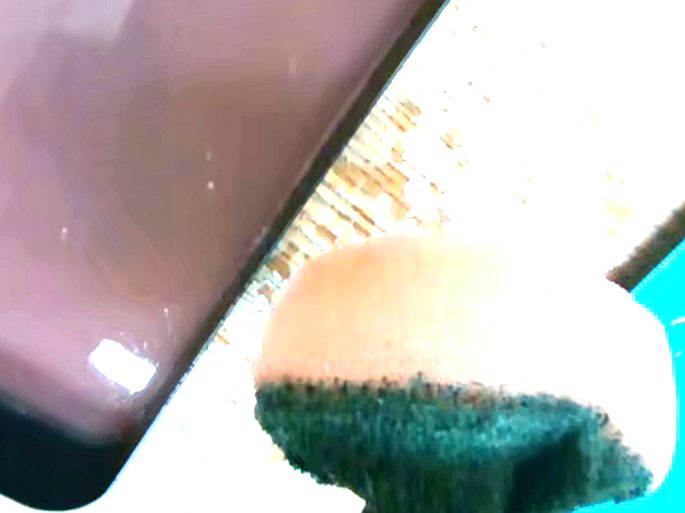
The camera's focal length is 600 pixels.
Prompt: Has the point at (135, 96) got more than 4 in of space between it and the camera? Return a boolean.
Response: True

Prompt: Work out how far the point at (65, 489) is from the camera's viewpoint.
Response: 9.6 in

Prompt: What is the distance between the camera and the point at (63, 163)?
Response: 9.5 in

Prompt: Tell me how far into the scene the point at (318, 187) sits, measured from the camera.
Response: 9.3 in

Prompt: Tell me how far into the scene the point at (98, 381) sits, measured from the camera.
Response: 10.4 in

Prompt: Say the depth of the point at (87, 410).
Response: 10.5 in

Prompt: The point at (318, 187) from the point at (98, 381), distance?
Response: 4.8 in

